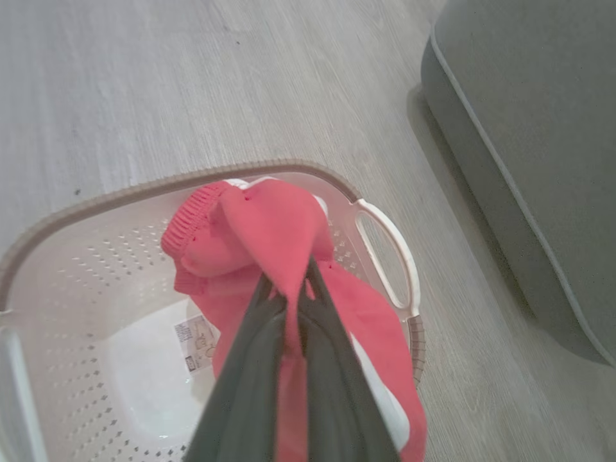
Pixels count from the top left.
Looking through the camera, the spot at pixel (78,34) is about 42.9 cm away.
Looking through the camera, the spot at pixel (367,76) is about 59.2 cm away.
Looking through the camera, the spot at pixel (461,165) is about 52.2 cm away.
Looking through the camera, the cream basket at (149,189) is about 23.6 cm away.
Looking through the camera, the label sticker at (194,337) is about 35.0 cm away.
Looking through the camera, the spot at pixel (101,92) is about 41.4 cm away.
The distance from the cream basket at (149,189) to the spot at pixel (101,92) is 28.9 cm.
